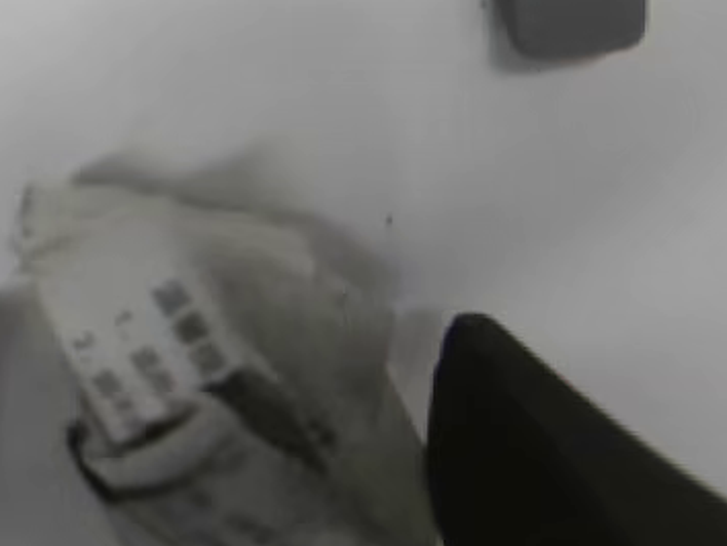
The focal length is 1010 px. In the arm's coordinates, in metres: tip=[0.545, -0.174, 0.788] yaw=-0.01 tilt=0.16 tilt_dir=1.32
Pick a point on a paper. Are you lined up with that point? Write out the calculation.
Paper: pixel (222, 444)
Spot straight below the gripper: (206, 401)
Gap right in the image: about 0.001 m
Gap up in the image: about 0.002 m
Image right, in the arm's axes = (cos(yaw), sin(yaw)) = (cos(-0.01), sin(-0.01)) = (1.000, -0.010)
Image up, in the arm's axes = (-sin(yaw), cos(yaw)) = (0.010, 1.000)
Move = gap right * image right + gap up * image up = 0.001 * (1.000, -0.010) + 0.002 * (0.010, 1.000) = (0.001, 0.002) m
Goal = tip + move = (0.545, -0.174) + (0.001, 0.002) = (0.546, -0.172) m
Distance to move = sqrt(0.001^2 + 0.002^2) = 0.002 m
Lined up (within 0.02 m)? 0.002 < 0.02, so yes
